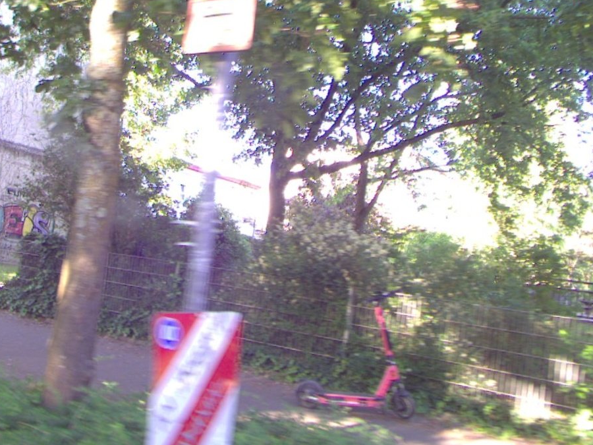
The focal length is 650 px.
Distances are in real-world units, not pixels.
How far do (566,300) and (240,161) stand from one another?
26.9ft

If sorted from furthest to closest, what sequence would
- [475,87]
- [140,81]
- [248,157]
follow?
[248,157] > [140,81] > [475,87]

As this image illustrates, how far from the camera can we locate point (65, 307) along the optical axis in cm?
946

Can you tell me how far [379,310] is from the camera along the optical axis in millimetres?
6589

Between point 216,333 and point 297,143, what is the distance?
4896 mm

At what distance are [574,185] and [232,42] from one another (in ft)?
54.0

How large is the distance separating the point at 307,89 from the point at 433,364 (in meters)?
4.34

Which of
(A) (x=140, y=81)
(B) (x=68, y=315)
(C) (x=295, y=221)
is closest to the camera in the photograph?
(A) (x=140, y=81)

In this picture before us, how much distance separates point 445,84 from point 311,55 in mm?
769

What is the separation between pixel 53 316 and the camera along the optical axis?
9617 mm

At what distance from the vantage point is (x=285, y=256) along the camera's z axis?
8072mm

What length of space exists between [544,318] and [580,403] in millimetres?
1097

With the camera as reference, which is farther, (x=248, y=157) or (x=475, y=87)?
(x=248, y=157)

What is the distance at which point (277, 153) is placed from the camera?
1498cm

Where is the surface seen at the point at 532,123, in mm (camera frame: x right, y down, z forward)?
(4723, -1926, 13992)

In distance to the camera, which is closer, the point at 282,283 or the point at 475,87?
the point at 475,87

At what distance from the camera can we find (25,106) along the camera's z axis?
70.3ft

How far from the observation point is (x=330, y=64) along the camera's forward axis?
3850mm

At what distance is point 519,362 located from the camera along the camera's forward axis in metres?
7.55

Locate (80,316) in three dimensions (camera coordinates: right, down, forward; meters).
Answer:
(-3.22, 1.36, 9.38)

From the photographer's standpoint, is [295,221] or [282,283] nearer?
[282,283]

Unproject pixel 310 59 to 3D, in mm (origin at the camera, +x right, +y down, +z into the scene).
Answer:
(66, -848, 3567)

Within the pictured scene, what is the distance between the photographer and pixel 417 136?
62.7 feet
